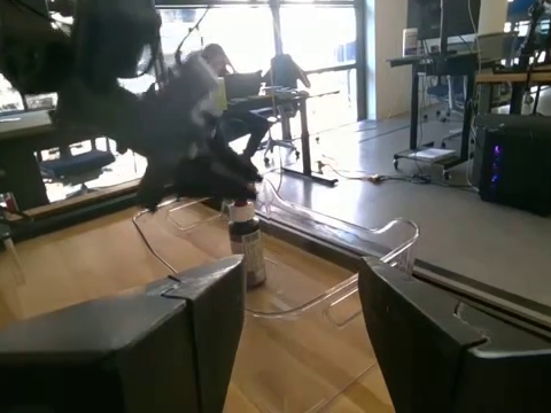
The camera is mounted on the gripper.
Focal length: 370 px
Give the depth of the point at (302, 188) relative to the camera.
around 10.6 ft
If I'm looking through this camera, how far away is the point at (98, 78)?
around 1.1 ft
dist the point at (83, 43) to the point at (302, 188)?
around 9.7 ft
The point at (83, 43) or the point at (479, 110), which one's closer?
the point at (83, 43)
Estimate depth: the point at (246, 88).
around 9.3 ft
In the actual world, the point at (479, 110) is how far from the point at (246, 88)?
around 6.0 ft
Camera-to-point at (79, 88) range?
around 1.1 ft
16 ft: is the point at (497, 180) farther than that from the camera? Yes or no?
no
